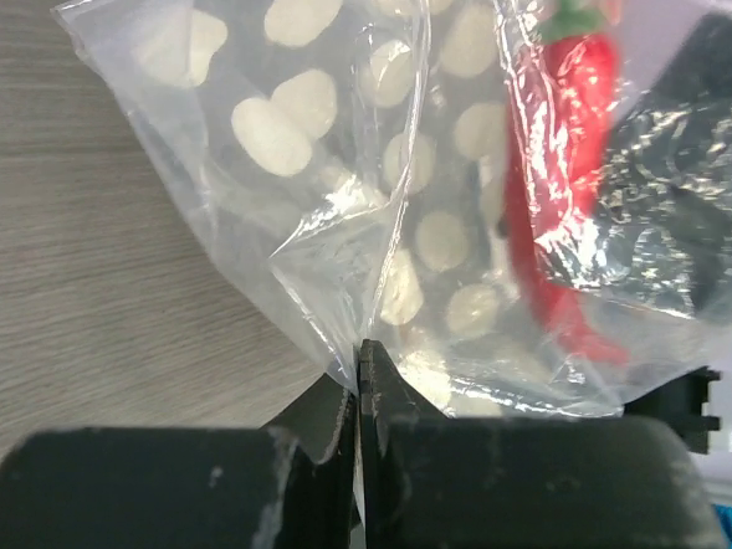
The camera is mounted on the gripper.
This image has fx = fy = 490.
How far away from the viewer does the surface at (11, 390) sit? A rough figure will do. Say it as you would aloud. Twenty-two centimetres
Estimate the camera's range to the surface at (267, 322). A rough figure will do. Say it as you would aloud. Thirty-one centimetres
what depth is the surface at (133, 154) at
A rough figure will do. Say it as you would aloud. Twenty-seven centimetres
